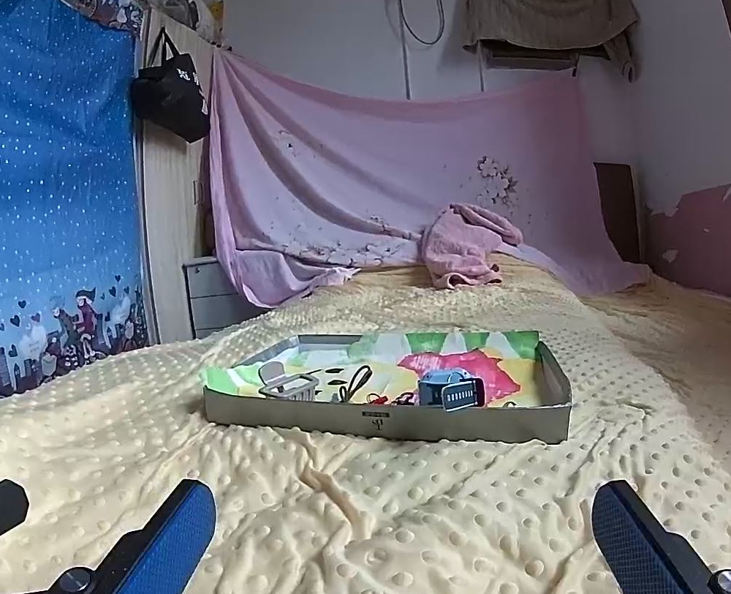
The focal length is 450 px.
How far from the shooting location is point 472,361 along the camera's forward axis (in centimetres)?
55.2

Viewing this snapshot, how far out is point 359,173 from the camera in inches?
73.91

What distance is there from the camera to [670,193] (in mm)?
1468

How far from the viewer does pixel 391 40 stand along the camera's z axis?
1896 mm

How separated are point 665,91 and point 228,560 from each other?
6.468ft

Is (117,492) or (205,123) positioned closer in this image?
(117,492)

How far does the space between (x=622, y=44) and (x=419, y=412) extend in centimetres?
207.4

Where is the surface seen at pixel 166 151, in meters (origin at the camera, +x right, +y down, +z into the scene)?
(-0.774, -0.580, 1.568)

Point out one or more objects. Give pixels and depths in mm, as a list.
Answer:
- yellow blanket (433, 593): 185 mm
- small blue box (453, 393): 364 mm
- shallow grey tray (388, 423): 363 mm

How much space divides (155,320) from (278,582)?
1.489 meters

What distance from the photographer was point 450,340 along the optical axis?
1.924 feet

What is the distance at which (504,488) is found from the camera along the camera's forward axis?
26.8cm

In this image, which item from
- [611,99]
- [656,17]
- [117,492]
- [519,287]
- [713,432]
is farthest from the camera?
[611,99]

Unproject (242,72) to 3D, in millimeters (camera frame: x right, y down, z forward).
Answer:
(-602, -1093, 1927)

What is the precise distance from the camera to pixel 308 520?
0.837 ft

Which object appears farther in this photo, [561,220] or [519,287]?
[561,220]

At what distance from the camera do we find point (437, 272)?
4.615 ft

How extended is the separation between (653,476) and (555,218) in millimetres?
1699
